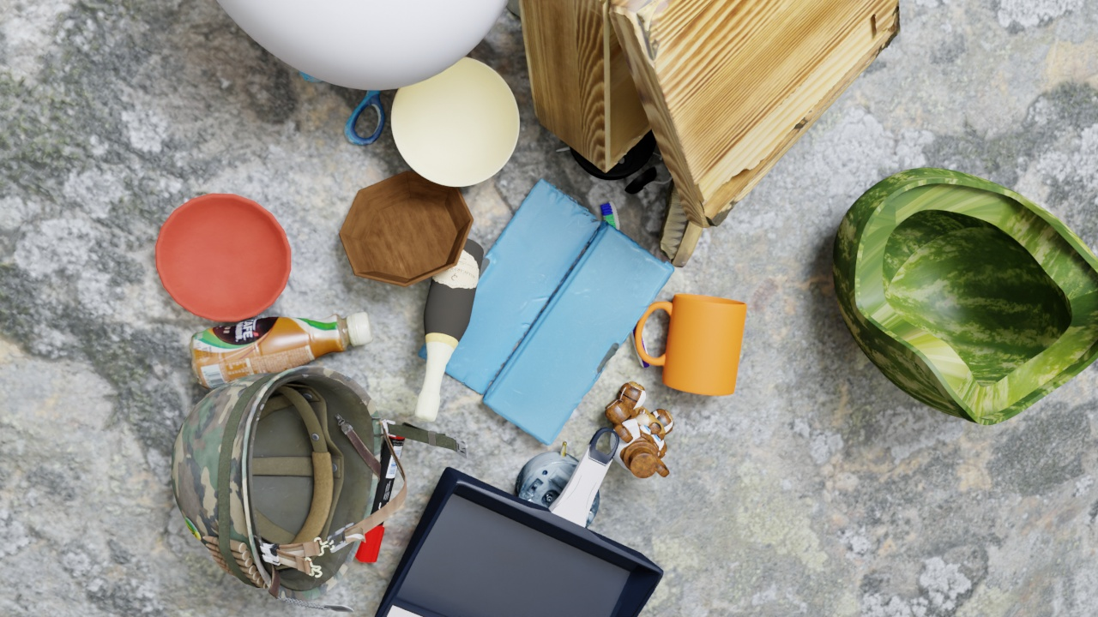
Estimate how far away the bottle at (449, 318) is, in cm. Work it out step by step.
Opposite edges: (467, 240), (422, 421)
Real span ≈ 18.0 cm
Apparent span = √((467 − 422)² + (421 − 240)²) = 187 px
Focal length ≈ 790 px
Distance = focal length × real span ÷ apparent span = 790 × 18.0 ÷ 187 = 76.0 cm
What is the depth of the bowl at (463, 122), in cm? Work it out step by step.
Opposite edges: (390, 123), (520, 123)
Real span ≈ 12.5 cm
Apparent span = 520 − 390 = 130 px
Distance = focal length × real span ÷ apparent span = 790 × 12.5 ÷ 130 = 76.0 cm
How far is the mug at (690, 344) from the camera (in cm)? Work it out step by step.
Opposite edges: (634, 344), (742, 344)
Real span ≈ 11.4 cm
Apparent span = 742 − 634 = 108 px
Distance = focal length × real span ÷ apparent span = 790 × 11.4 ÷ 108 = 83.4 cm
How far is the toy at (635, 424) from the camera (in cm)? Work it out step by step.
Opposite edges: (629, 381), (662, 476)
Real span ≈ 10.6 cm
Apparent span = √((662 − 629)² + (476 − 381)²) = 101 px
Distance = focal length × real span ÷ apparent span = 790 × 10.6 ÷ 101 = 82.9 cm
